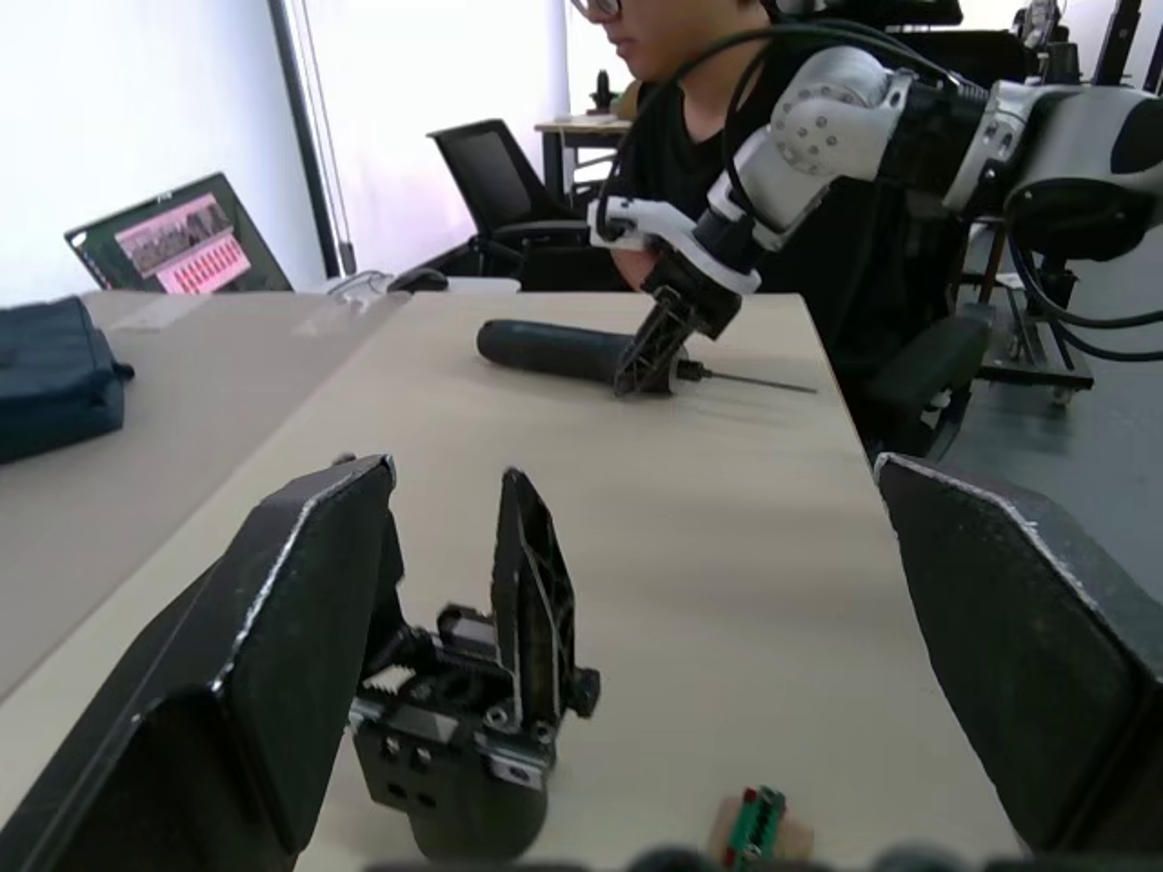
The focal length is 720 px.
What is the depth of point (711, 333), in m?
0.474
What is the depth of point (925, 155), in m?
0.357
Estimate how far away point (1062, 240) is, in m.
0.329
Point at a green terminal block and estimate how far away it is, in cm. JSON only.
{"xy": [765, 807], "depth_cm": 22.7}
